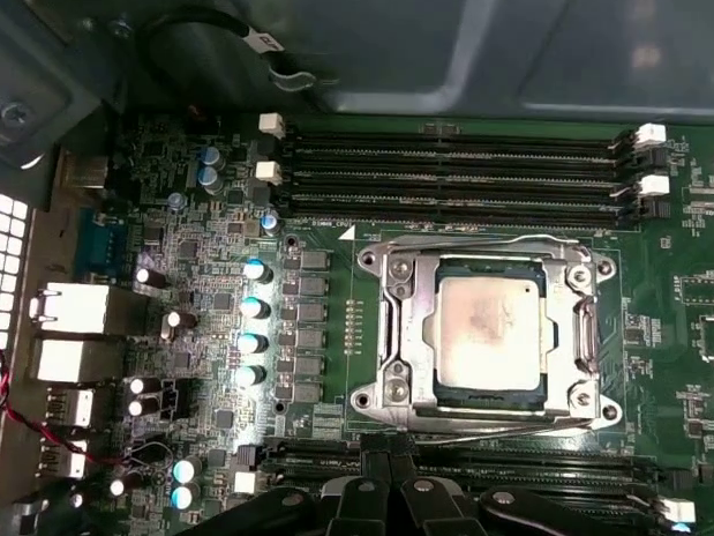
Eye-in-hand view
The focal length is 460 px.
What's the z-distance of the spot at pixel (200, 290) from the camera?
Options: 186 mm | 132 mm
186 mm
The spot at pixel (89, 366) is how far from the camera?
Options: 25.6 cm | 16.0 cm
16.0 cm
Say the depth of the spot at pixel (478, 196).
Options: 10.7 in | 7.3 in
7.3 in
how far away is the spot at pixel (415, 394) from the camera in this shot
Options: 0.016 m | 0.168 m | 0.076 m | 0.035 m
0.168 m
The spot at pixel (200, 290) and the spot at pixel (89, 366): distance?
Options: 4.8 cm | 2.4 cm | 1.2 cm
4.8 cm
